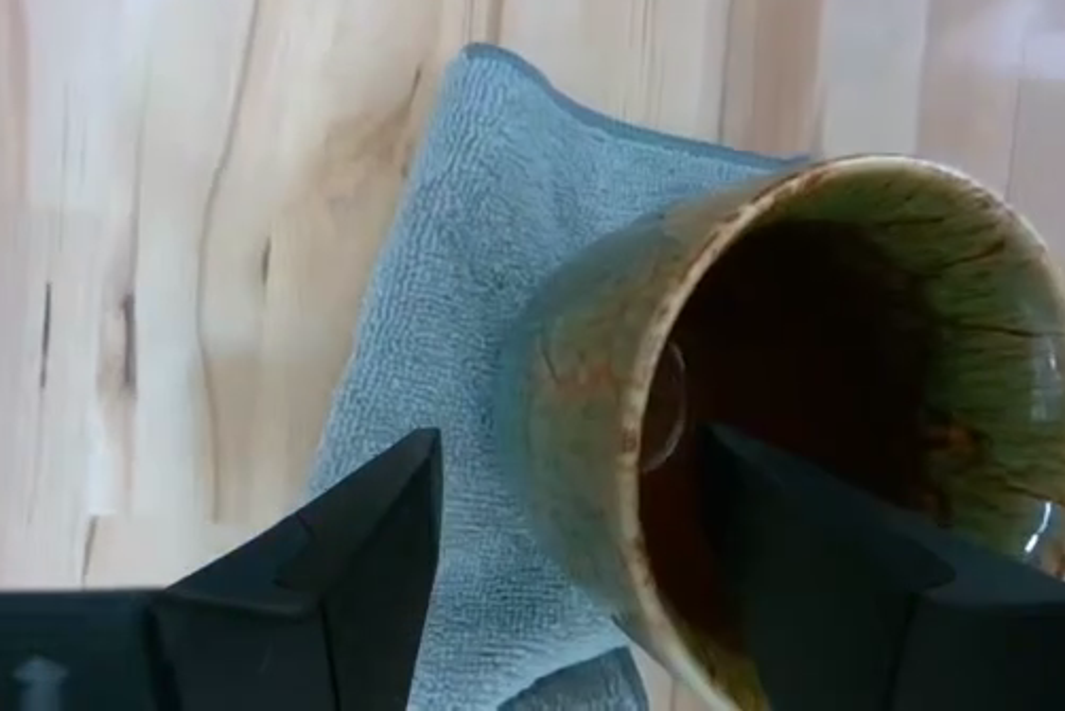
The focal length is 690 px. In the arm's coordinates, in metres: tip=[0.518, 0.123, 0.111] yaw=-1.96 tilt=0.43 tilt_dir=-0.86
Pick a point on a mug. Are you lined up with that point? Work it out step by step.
Mug: at (828, 308)
Going straight down, the gripper lands at: (566, 455)
Gap right in the picture: about 0.079 m
Gap up in the picture: about 0.027 m
Picture right, in the arm's axes = (cos(yaw), sin(yaw)) = (cos(-1.96), sin(-1.96)) = (-0.379, -0.925)
Picture up, in the arm's axes = (-sin(yaw), cos(yaw)) = (0.925, -0.379)
Move = gap right * picture right + gap up * picture up = 0.079 * (-0.379, -0.925) + 0.027 * (0.925, -0.379) = (-0.005, -0.083) m
Goal = tip + move = (0.518, 0.123) + (-0.005, -0.083) = (0.513, 0.040) m
Length of the move = sqrt((-0.005)^2 + (-0.083)^2) = 0.083 m
Lined up (within 0.02 m)? 0.083 >= 0.02, so no
